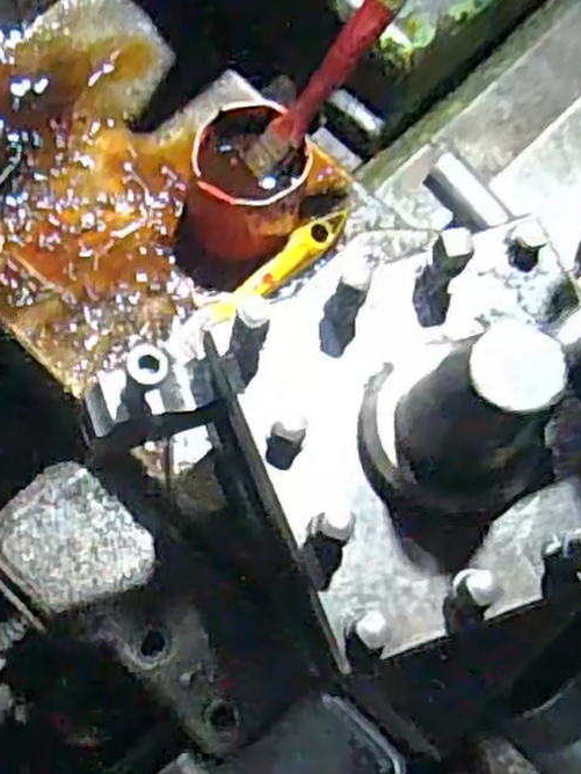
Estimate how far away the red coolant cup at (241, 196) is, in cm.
47.8
